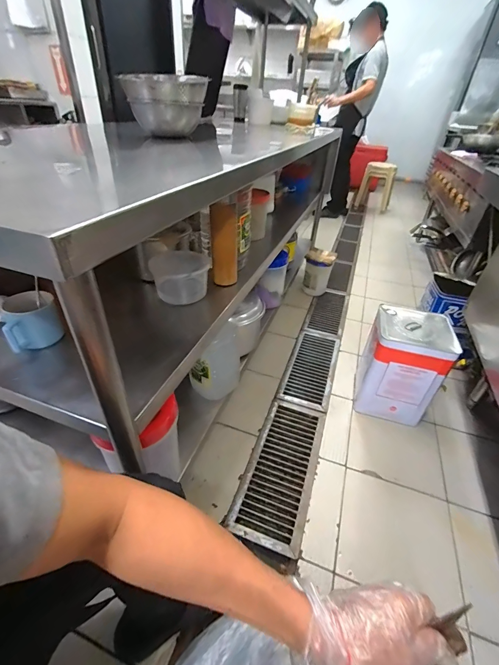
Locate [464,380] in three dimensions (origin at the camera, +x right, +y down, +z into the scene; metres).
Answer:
(0.900, 0.203, 1.277)

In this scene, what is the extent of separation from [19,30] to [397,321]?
106.76 inches

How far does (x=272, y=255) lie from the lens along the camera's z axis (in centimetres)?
106.1

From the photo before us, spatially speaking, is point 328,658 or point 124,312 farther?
point 124,312

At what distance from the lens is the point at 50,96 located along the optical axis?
6.789ft

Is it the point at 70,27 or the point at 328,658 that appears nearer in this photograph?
the point at 328,658

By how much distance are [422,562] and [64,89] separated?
122.46 inches

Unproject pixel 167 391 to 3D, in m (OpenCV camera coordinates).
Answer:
(-0.151, 0.109, 0.562)

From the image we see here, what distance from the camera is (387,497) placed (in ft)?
2.982

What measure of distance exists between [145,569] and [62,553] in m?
0.084

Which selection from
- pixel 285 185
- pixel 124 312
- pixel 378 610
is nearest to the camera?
pixel 378 610

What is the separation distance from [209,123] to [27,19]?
1411 mm

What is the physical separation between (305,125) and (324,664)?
1914mm

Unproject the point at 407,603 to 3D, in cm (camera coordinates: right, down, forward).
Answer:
(16.2, 27.8, 31.3)

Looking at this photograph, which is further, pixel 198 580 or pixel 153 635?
pixel 153 635

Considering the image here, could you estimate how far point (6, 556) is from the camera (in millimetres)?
206

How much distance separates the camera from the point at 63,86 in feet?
6.734

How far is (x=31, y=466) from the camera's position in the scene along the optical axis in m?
0.235

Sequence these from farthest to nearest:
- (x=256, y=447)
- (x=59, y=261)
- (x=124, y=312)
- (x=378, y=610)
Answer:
(x=256, y=447), (x=124, y=312), (x=378, y=610), (x=59, y=261)

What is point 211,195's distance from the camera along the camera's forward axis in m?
0.452

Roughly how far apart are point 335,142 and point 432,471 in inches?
68.26

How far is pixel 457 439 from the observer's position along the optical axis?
1109mm

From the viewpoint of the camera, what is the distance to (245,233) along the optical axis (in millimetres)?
893
